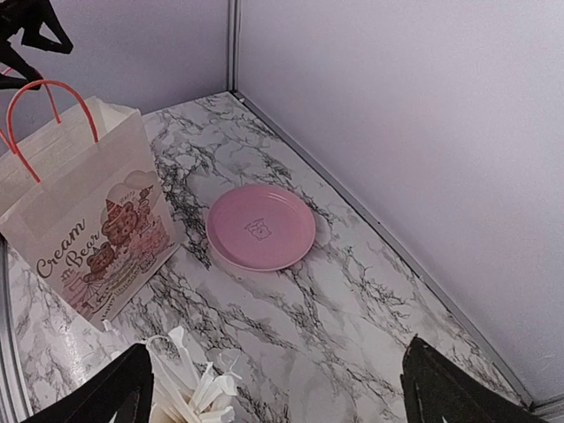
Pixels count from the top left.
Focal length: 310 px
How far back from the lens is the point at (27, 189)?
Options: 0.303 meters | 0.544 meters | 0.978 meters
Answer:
0.303 meters
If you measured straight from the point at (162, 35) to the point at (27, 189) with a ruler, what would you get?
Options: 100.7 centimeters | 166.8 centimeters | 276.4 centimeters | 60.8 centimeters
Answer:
60.8 centimeters
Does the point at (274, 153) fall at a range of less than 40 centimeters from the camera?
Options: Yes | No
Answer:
No
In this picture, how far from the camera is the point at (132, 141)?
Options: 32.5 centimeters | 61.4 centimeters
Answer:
32.5 centimeters
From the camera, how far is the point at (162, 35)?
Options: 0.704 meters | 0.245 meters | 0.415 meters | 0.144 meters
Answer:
0.704 meters
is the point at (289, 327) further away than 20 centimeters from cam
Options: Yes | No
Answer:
Yes
